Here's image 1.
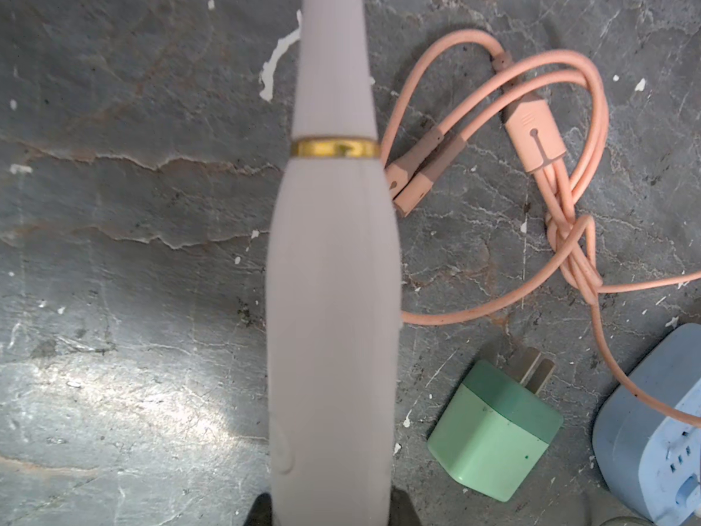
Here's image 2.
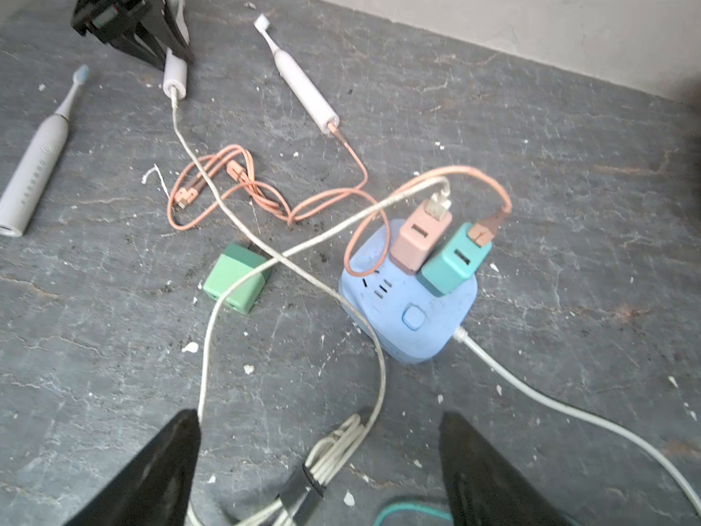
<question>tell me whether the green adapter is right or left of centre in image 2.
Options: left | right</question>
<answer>left</answer>
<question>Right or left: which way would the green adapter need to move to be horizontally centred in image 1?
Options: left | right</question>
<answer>left</answer>
